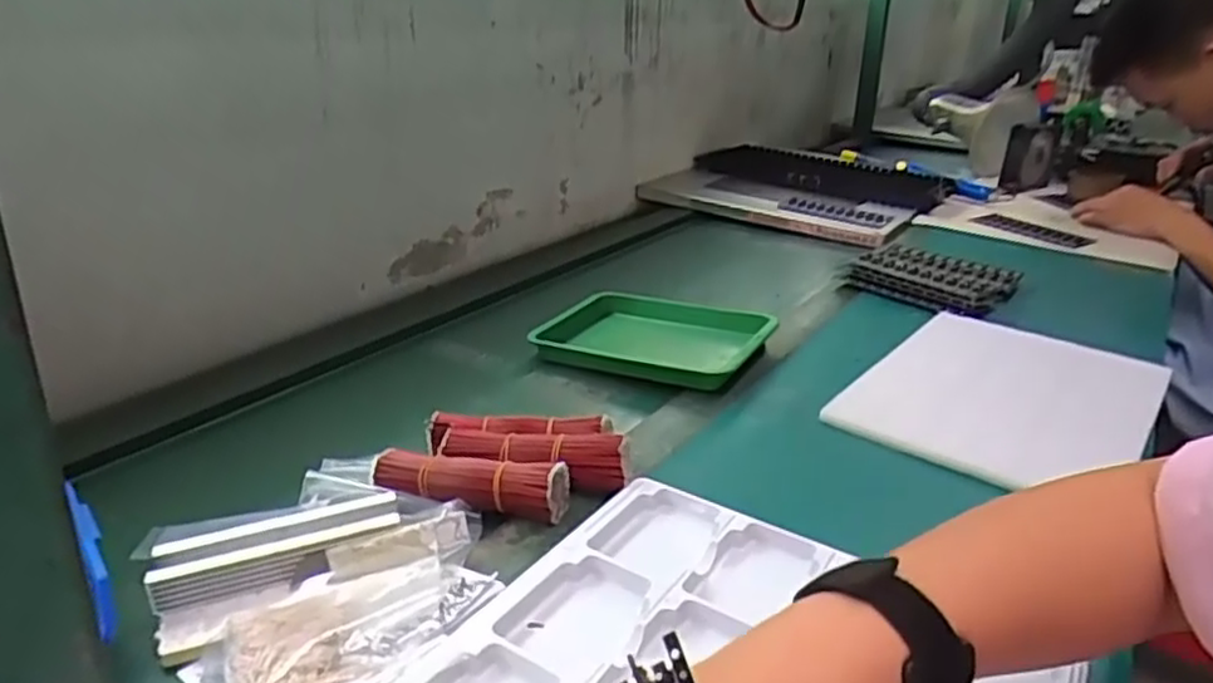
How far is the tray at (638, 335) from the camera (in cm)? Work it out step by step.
Edges: (538, 325), (754, 357)
Actual size ≈ 22.5 cm
Size in pixels = √((754 − 538)² + (357 − 325)²) = 218 px
Focal length ≈ 810 px
Distance = focal length × actual size / size in pixels = 810 × 22.5 / 218 = 83.6 cm
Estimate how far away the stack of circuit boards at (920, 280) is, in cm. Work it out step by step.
Edges: (850, 262), (1009, 299)
Actual size ≈ 20.0 cm
Size in pixels = √((1009 − 850)² + (299 − 262)²) = 163 px
Distance = focal length × actual size / size in pixels = 810 × 20.0 / 163 = 99.4 cm
